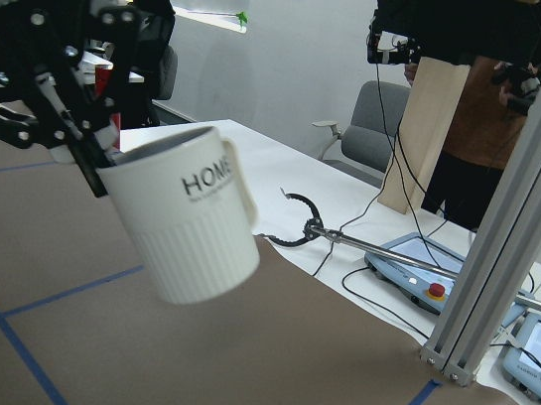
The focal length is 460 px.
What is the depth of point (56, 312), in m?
0.565
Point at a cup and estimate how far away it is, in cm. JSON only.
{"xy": [178, 189], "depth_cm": 31.5}
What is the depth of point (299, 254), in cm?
98.0
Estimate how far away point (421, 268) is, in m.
0.938
